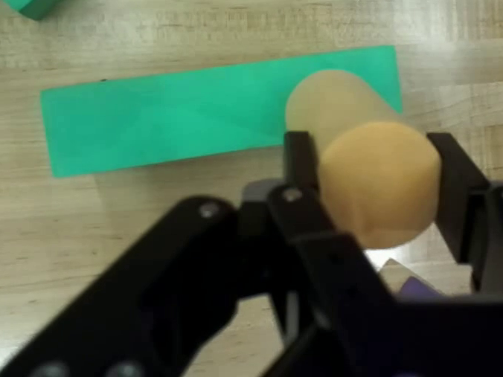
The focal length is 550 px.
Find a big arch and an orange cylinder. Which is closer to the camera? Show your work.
Big arch: at (168, 114), depth ≈ 22.5 cm
Orange cylinder: at (380, 198), depth ≈ 14.7 cm
Comparison: 14.7 < 22.5
Closer: orange cylinder
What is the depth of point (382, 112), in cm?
16.2
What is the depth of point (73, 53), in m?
0.291
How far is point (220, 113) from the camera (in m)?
0.228
